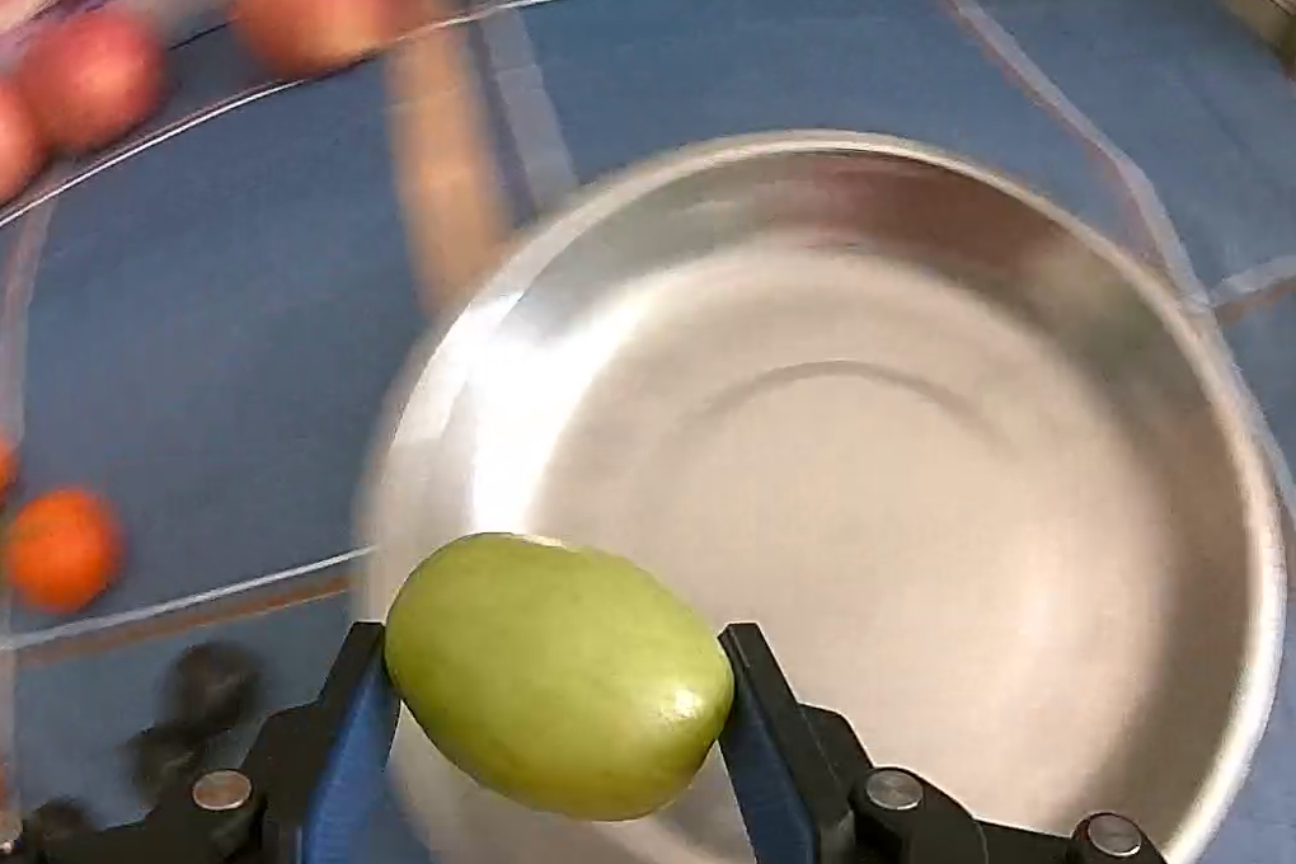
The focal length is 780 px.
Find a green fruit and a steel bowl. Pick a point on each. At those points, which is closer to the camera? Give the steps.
Green fruit: at (562, 679), depth ≈ 9.3 cm
Steel bowl: at (851, 386), depth ≈ 21.0 cm
Compare the depths: 9.3 < 21.0
Answer: green fruit
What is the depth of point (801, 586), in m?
0.192
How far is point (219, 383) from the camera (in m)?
0.247
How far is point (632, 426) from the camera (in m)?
0.215
